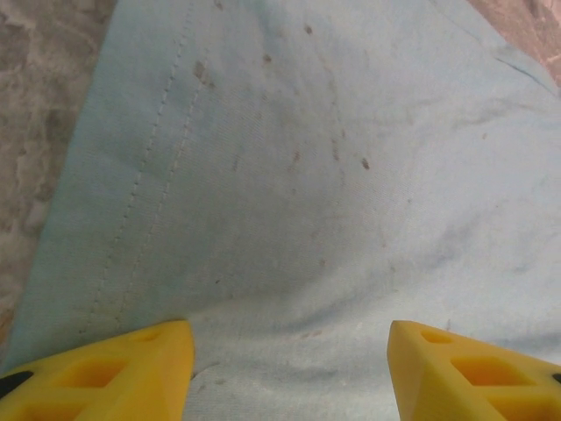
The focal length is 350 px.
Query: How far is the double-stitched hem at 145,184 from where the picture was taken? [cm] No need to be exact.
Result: 9 centimetres from the camera.
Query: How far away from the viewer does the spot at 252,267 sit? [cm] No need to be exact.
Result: It's about 10 centimetres away.
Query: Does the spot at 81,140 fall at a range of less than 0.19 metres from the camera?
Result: Yes.
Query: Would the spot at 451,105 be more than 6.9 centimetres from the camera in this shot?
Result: Yes.
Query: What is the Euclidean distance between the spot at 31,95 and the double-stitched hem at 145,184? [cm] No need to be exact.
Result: Around 3 centimetres.
